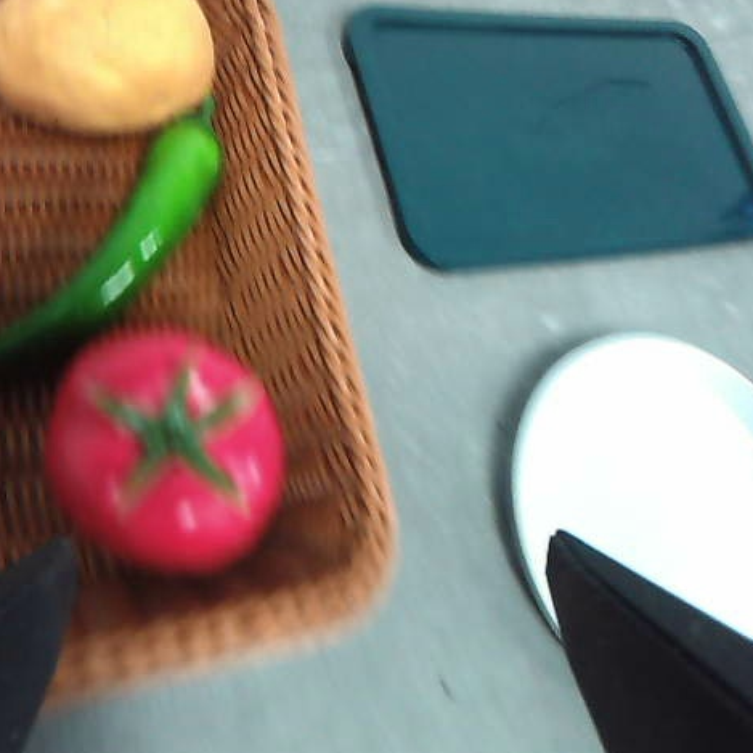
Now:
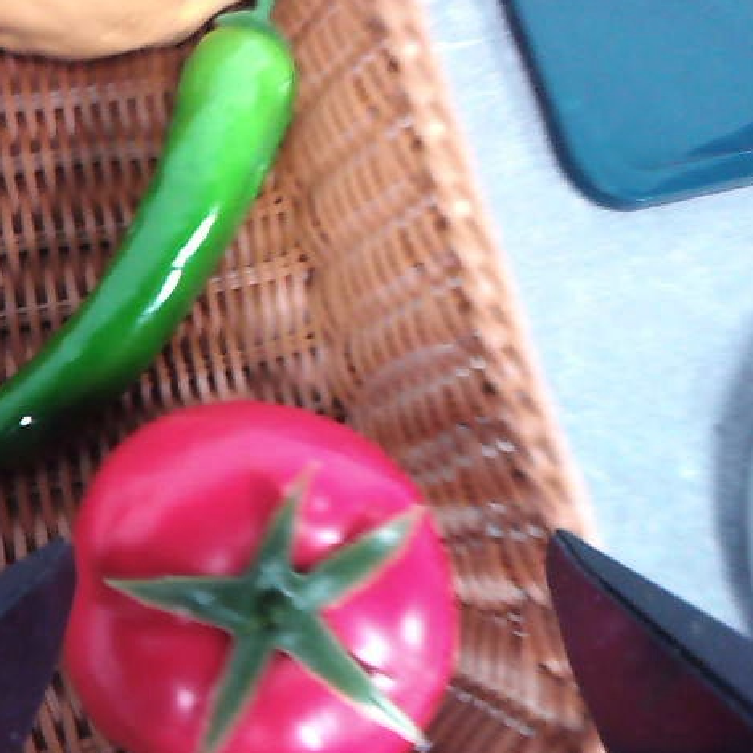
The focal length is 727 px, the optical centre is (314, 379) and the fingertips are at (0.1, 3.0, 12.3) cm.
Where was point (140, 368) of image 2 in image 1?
[102, 327]
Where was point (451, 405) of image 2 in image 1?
[302, 364]
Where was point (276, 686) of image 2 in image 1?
[173, 480]
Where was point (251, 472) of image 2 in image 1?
[169, 358]
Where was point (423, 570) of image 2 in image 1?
[264, 432]
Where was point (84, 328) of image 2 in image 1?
[67, 294]
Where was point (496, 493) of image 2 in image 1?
[326, 424]
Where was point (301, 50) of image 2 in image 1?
[228, 143]
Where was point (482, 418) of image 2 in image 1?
[318, 370]
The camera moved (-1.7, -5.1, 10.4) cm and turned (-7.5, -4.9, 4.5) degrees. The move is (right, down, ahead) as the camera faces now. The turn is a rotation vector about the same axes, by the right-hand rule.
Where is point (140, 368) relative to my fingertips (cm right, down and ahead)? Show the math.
Match in image 1: (102, 327)
Lens distortion: small
Corrected for the turn = (102, 327) rotated by (7.5, 4.9, -4.5) degrees = (158, 247)
Disparity in y = 247 - 368 = -121 px
Pixels from centre = 247 - 379 = -132 px
Depth = (focal length * move down - pixels from centre * move ahead) / disparity = (727 * (-5.1) - (-132) * 10.4) / (-121) = (-3707.7 - (-1372.8)) / (-121) = -2334.9 / (-121) = 19.3 cm
Right of the camera = (x - centre x) * depth / focal length = (140 - 314) * 19.3 / 727 = -4.6 cm
Down from the camera = (y - centre y) * depth / focal length = (368 - 379) * 19.3 / 727 = -0.3 cm
From the fingertips = (right, down, depth) - fingertips = (-4.6, -0.3, 19.3) - (0.1, 3.0, 12.3) = (-4.7, -3.3, 7.0) cm
Would closing now pinch that exact spot? no
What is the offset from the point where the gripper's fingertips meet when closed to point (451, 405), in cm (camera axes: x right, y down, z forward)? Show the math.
Match in image 1: (302, 364)
Lens distortion: small
Corrected for the turn = (302, 364) rotated by (7.5, 4.9, -4.5) degrees = (360, 266)
Disparity in y = 266 - 405 = -139 px
Pixels from centre = 266 - 379 = -113 px
Depth = (focal length * move down - pixels from centre * move ahead) / disparity = (727 * (-5.1) - (-113) * 10.4) / (-139) = (-3707.7 - (-1175.2)) / (-139) = -2532.5 / (-139) = 18.2 cm
Right of the camera = (x - centre x) * depth / focal length = (451 - 314) * 18.2 / 727 = 3.4 cm
Down from the camera = (y - centre y) * depth / focal length = (405 - 379) * 18.2 / 727 = 0.7 cm
From the fingertips = (right, down, depth) - fingertips = (3.4, 0.7, 18.2) - (0.1, 3.0, 12.3) = (3.3, -2.3, 5.9) cm
Would closing now pinch that exact spot? no
